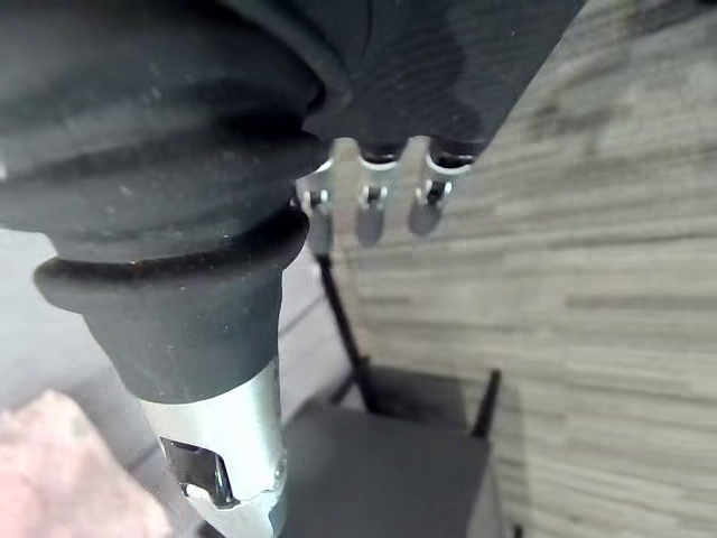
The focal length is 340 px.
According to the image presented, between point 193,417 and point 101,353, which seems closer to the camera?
point 193,417

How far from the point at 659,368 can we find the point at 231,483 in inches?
33.00

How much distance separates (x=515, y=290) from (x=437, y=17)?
0.730 m

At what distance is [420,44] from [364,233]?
12.4 cm

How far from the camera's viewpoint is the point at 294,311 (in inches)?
31.86

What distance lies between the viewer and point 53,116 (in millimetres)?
37

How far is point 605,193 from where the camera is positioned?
526 millimetres

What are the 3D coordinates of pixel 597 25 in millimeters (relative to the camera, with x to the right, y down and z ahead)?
(323, -332, 424)

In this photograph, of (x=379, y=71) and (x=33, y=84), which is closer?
(x=33, y=84)

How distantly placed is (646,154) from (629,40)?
15.2 centimetres

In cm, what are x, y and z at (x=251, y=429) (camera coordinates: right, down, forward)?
(-2.0, 3.1, 7.1)

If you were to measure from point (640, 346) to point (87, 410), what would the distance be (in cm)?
94.1

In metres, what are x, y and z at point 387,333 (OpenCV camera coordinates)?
(0.116, 0.154, 1.002)

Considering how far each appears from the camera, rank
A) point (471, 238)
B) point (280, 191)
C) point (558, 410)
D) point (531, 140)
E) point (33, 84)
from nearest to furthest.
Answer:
point (33, 84) → point (280, 191) → point (531, 140) → point (471, 238) → point (558, 410)

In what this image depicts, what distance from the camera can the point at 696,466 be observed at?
2.282 feet

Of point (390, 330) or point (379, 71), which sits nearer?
point (379, 71)

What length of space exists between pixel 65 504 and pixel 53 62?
0.583 meters

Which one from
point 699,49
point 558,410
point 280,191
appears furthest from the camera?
point 558,410

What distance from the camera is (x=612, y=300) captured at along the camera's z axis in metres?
0.610

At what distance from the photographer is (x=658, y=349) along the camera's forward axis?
2.007ft

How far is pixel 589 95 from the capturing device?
1.539 feet

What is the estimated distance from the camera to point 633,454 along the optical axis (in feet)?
2.516

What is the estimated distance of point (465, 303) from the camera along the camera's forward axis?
2.581 ft
